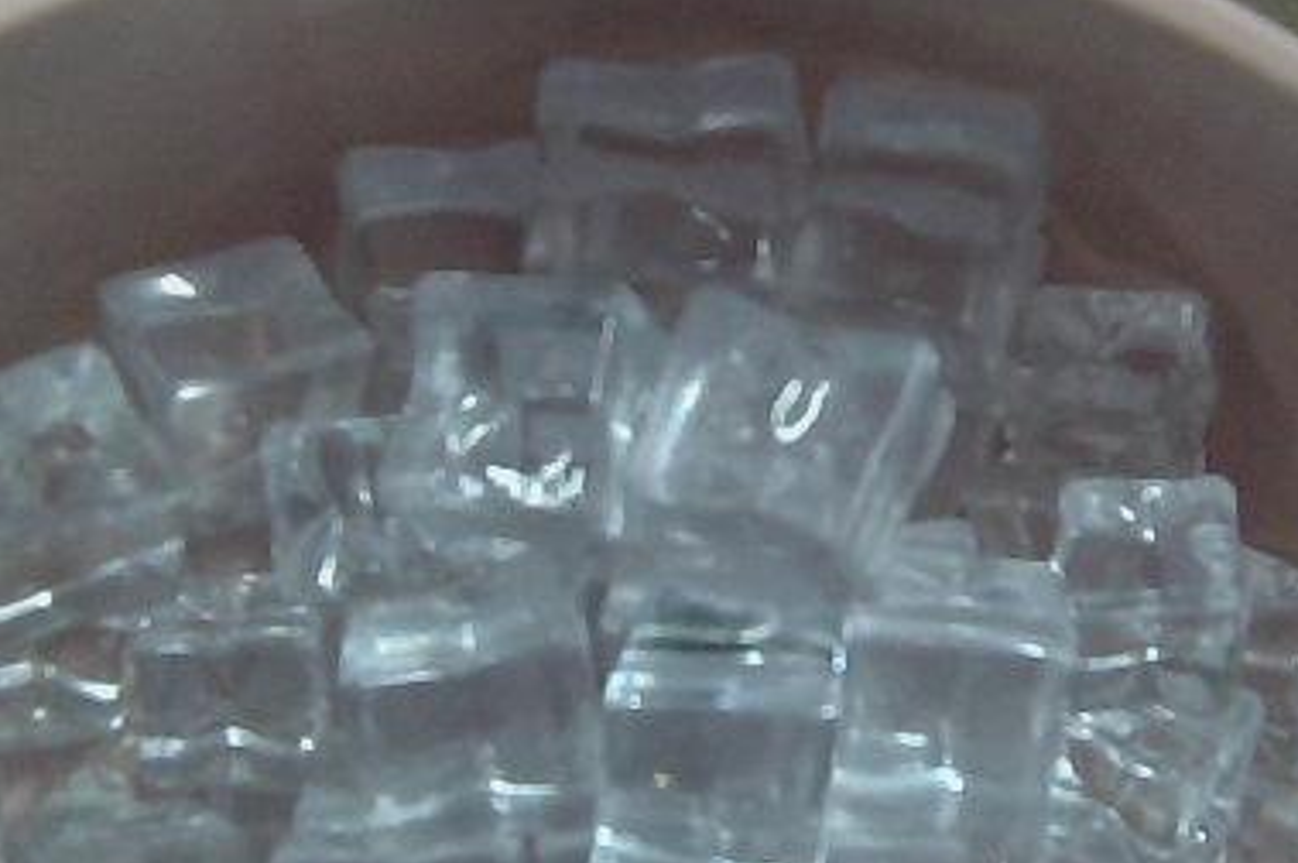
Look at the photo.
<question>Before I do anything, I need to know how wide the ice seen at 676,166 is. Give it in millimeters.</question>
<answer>Approx. 24 millimeters.</answer>
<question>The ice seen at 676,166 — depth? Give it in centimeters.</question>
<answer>Approx. 14.7 centimeters.</answer>
